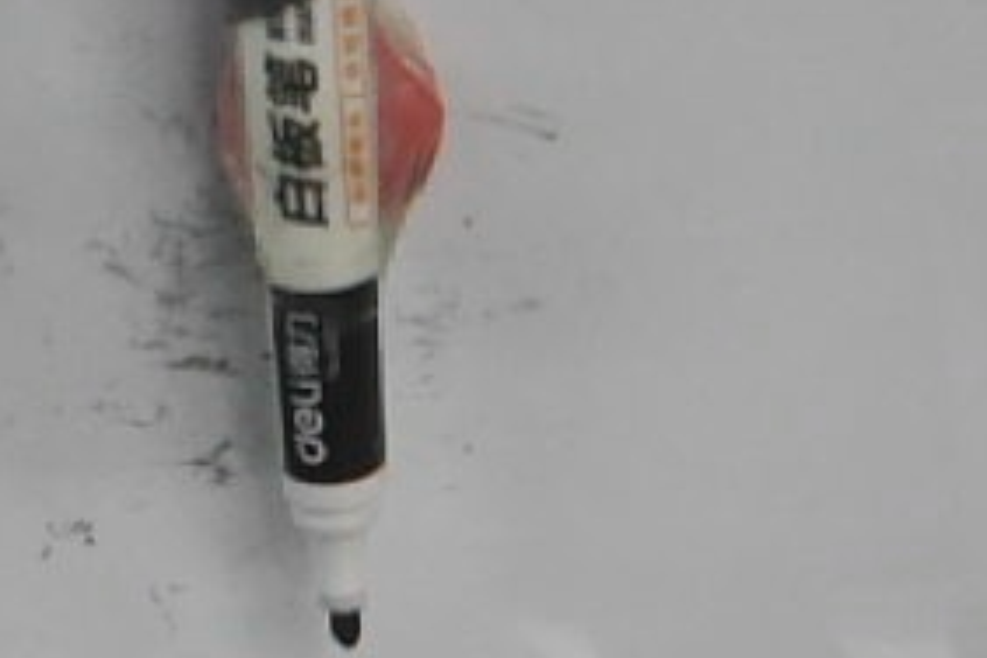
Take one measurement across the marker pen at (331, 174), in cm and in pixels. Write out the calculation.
Real size ≈ 2.5 cm
Edge pixels: (233, 178), (426, 171)
Size in the image = √((426 - 233)² + (178 - 171)²) = 193 px
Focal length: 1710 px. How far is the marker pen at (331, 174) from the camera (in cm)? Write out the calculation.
Distance from the camera = focal length · real size / size in the image = 1710 · 2.5 / 193 = 22.2 cm
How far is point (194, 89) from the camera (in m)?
0.231
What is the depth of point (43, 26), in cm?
22.6
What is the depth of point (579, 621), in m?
0.274
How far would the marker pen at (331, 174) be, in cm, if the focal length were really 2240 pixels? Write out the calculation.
Distance from the camera = focal length · real size / size in the image = 2240 · 2.5 / 193 = 29.0 cm
